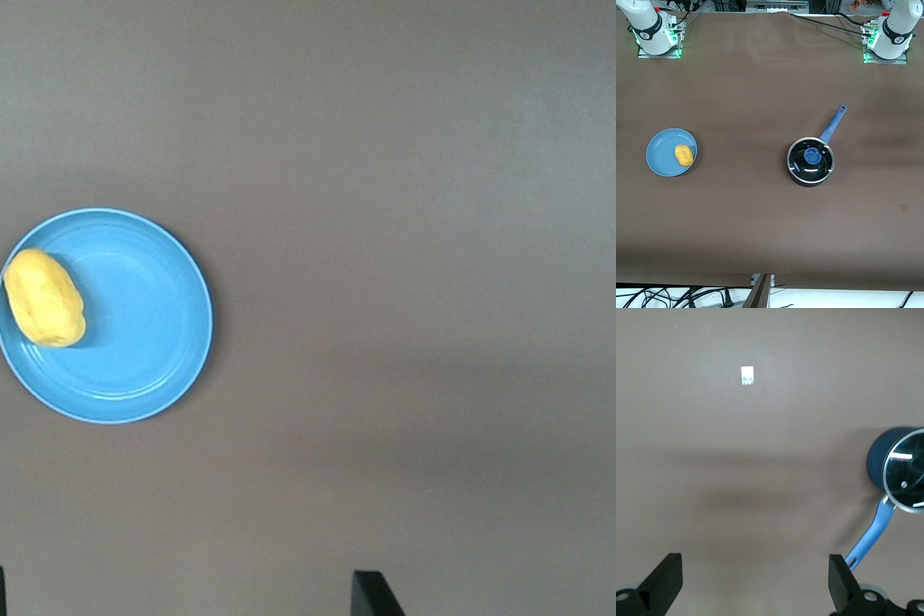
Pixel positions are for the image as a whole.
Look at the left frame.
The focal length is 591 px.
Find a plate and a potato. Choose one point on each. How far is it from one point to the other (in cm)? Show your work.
Plate: pixel (135, 329), depth ≈ 55.3 cm
Potato: pixel (45, 295), depth ≈ 49.9 cm
Difference in the image plane ≈ 7.4 cm
Depth difference = 55.3 - 49.9 = 5.4 cm
Distance = √(difference in the image plane² + depth difference²) = √(7.4² + 5.4²) = 9.2 cm
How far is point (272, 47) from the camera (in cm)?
49.0
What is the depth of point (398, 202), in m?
0.521
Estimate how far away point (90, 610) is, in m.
0.647
